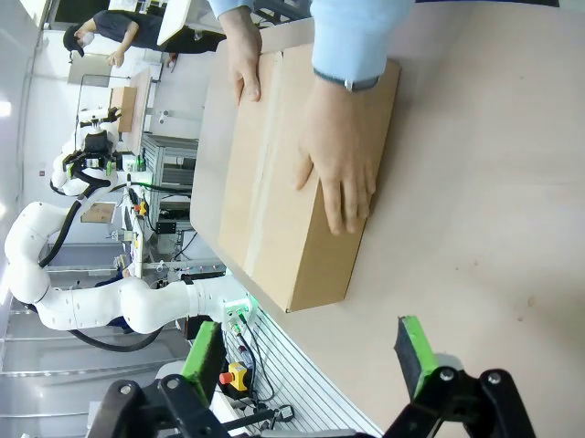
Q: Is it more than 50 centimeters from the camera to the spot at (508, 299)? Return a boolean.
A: false
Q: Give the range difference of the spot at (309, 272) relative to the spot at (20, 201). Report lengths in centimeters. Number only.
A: -380.3
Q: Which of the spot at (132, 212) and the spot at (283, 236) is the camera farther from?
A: spot at (132, 212)
